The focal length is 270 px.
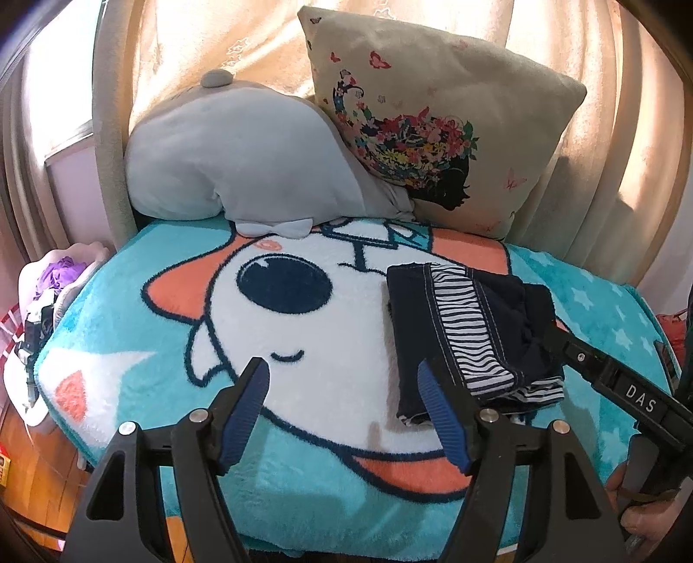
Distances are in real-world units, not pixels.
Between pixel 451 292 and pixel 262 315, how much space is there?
0.551ft

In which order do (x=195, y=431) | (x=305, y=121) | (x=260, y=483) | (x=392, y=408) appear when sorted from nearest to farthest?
1. (x=195, y=431)
2. (x=260, y=483)
3. (x=392, y=408)
4. (x=305, y=121)

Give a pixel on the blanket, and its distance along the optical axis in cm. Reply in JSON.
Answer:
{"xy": [302, 338], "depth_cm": 21.9}

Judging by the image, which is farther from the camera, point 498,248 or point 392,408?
point 498,248

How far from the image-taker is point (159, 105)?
25.7cm

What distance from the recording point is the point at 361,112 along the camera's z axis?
270mm

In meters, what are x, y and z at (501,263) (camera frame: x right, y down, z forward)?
(0.229, -0.041, 0.339)

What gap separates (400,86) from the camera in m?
0.23

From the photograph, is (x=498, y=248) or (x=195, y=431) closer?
(x=195, y=431)

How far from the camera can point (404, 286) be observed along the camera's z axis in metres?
0.23

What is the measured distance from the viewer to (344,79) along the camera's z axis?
24.2 cm

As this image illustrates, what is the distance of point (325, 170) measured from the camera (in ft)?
1.00

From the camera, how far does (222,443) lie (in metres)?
0.06

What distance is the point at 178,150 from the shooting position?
0.844 feet

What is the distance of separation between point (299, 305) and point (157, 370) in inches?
5.72

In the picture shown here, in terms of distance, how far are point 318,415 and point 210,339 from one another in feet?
0.37

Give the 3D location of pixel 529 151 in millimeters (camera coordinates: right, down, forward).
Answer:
(237, -178, 243)

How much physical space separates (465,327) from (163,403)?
241 millimetres
